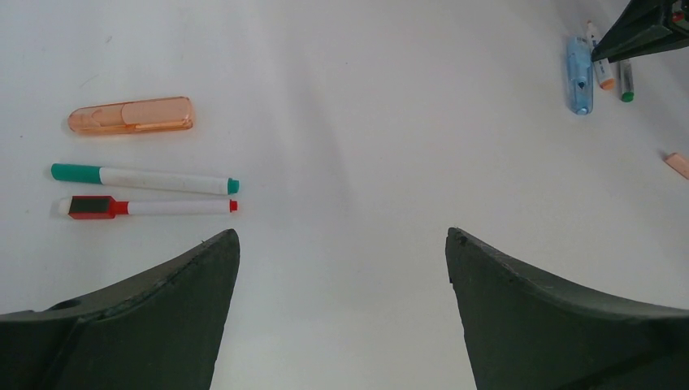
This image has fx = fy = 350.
Query: Which vertical edge of the picture, right or left, is nearest to the teal-ended pen seen at x=67, y=172?
Result: left
Query: If arms enter from the left and right edges of the photo and the nearer arm always does the grasp, should the left arm take the red-ended pen seen at x=84, y=207?
Result: yes
Query: Would nudging the camera rightward bring the red-ended pen seen at x=84, y=207 closer to the middle of the view?
Result: no
